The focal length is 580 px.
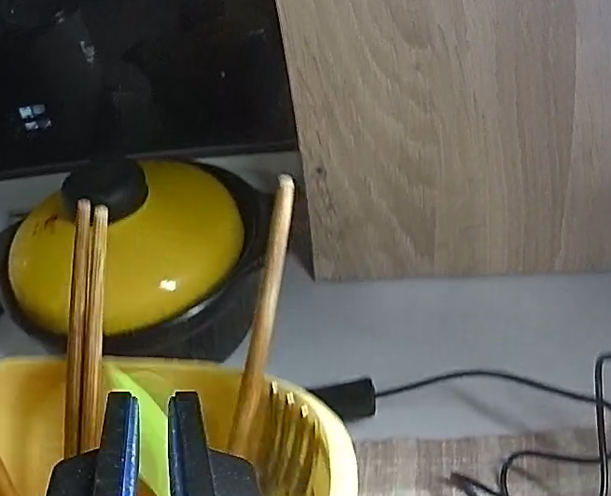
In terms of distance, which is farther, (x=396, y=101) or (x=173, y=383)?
(x=396, y=101)

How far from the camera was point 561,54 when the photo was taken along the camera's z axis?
0.968ft

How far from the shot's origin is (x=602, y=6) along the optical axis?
0.905 ft

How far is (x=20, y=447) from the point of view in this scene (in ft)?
0.595

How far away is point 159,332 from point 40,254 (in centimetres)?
8.6

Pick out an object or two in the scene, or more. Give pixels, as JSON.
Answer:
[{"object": "green spoon", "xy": [148, 435]}]

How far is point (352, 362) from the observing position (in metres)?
0.342

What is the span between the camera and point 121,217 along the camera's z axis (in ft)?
0.975

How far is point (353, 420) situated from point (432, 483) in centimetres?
5.9

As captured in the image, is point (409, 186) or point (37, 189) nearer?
point (409, 186)

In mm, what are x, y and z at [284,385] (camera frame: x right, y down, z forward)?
(-5, 39, 162)

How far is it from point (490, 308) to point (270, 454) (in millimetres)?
231

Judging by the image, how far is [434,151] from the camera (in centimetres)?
33.7

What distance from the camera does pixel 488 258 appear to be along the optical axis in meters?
0.377

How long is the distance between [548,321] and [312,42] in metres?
0.225

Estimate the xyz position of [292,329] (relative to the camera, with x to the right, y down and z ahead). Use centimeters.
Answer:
(-0.8, 5.2, 36.7)

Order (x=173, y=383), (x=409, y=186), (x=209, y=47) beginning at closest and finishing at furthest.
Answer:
1. (x=173, y=383)
2. (x=409, y=186)
3. (x=209, y=47)

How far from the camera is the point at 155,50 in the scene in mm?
426
